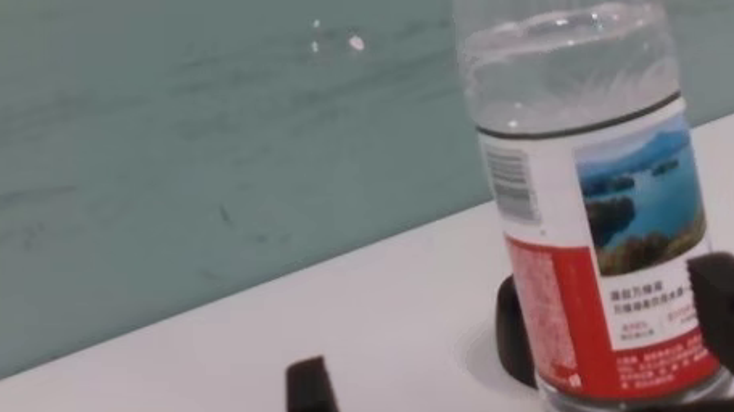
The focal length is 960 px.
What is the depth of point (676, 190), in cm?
28.7
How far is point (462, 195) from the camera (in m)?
0.619
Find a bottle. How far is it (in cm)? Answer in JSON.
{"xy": [565, 50], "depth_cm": 27.7}
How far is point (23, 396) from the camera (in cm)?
51.8
